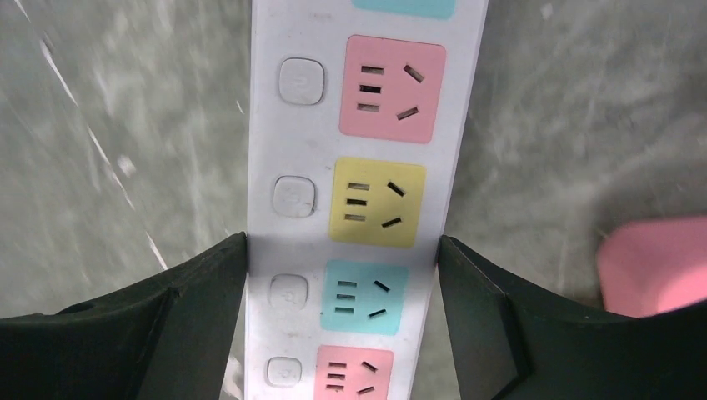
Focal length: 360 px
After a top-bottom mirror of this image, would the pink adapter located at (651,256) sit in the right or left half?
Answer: right
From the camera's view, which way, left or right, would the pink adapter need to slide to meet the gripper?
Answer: left
